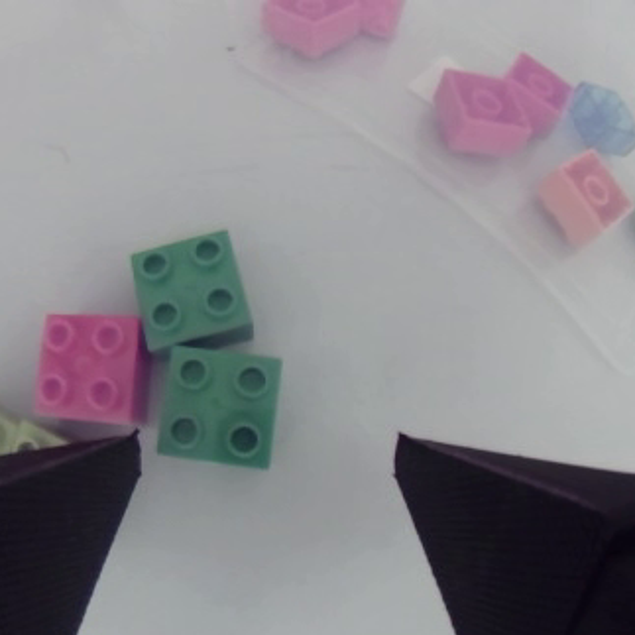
1. Check whether the green brick near x=219, y=409 measures more than 2 centimetres from side to side. (yes/no)
yes
2. Find the real distance, not the image one, between the pink brick near x=91, y=364 and the green brick near x=219, y=409. Measure in centimetres.
about 3.9 centimetres
